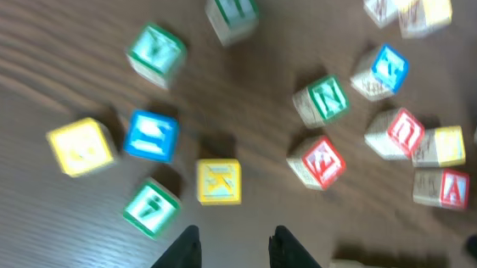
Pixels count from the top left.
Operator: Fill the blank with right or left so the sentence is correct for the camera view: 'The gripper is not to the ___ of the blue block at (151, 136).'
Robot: left
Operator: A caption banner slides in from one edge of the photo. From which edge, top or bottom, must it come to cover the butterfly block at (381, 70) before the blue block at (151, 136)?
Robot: top
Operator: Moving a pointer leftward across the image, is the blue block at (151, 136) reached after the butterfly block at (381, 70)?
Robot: yes
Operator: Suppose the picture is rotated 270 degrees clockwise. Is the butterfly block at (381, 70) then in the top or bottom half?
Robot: top
